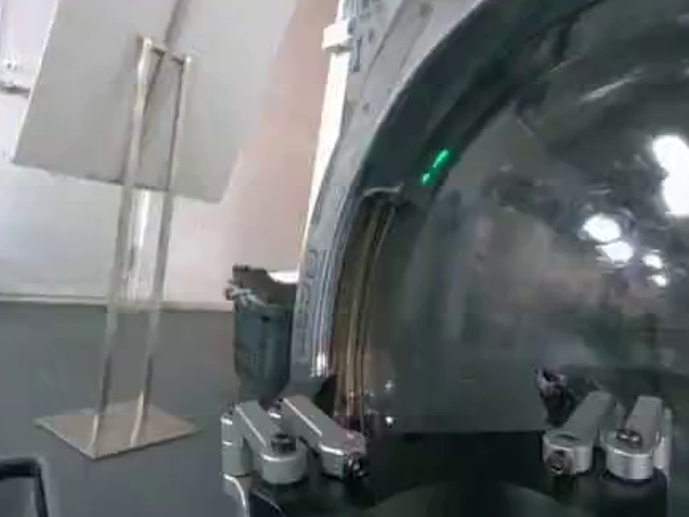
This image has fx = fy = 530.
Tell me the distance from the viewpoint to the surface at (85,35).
Roughly 135.4 cm
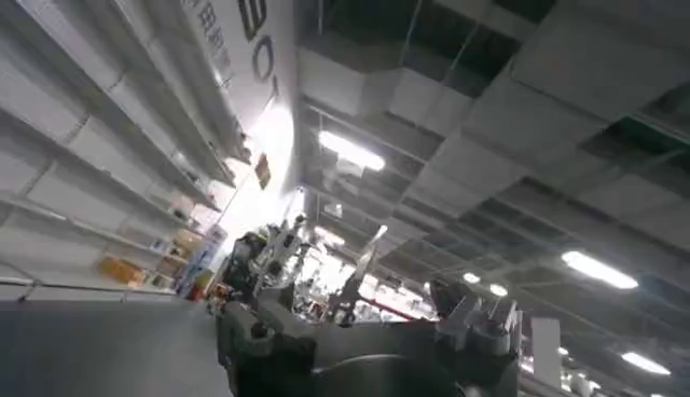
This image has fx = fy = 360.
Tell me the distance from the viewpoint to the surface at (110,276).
Roughly 293.2 cm
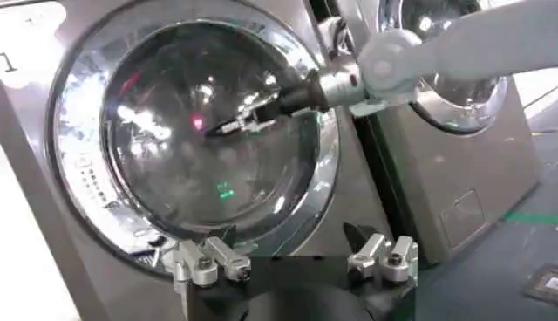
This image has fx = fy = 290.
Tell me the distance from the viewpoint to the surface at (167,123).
Roughly 54.3 cm
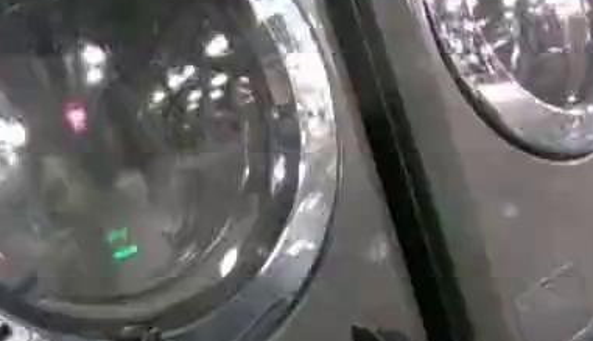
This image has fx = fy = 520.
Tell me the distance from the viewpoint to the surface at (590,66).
Roughly 106.0 cm
